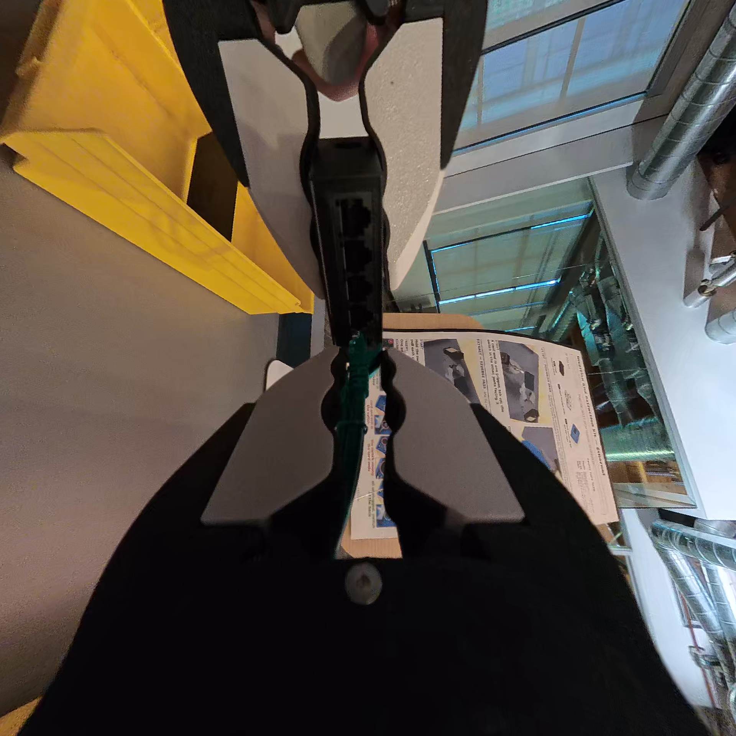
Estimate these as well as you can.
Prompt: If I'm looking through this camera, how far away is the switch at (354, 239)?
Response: 0.11 metres

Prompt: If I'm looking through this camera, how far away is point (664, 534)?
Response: 2.52 metres

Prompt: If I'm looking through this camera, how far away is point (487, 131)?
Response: 2.89 metres

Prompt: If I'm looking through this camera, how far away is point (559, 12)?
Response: 2.13 metres

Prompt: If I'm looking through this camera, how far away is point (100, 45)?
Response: 0.29 metres

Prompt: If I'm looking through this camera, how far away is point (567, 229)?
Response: 4.10 metres

